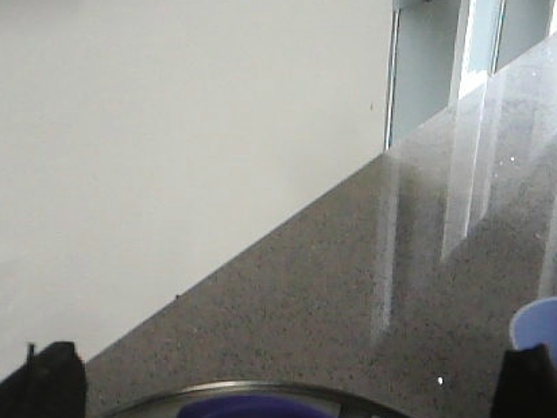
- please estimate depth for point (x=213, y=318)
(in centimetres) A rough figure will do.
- 51 centimetres
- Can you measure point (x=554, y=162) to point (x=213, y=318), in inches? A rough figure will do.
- 19 inches
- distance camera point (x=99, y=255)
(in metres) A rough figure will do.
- 0.46 metres
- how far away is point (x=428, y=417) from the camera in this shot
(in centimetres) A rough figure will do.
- 42 centimetres
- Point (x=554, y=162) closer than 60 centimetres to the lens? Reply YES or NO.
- NO
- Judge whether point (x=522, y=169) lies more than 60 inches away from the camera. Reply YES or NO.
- NO
